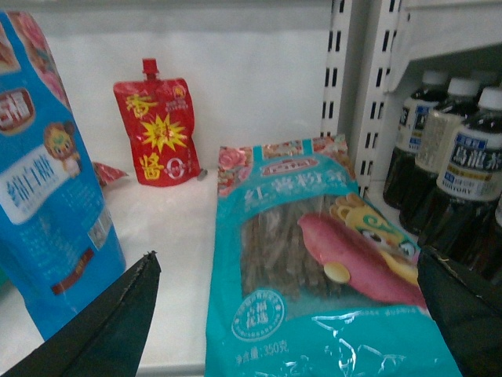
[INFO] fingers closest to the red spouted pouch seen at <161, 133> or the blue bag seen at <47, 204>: blue bag
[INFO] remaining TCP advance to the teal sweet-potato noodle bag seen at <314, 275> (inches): 4.3
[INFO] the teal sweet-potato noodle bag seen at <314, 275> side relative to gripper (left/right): right
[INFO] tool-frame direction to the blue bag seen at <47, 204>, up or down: down
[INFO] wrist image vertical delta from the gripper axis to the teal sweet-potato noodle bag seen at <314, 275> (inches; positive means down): +4.5
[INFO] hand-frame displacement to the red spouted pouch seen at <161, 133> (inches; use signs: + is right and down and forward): [-5.6, +3.2, +13.9]
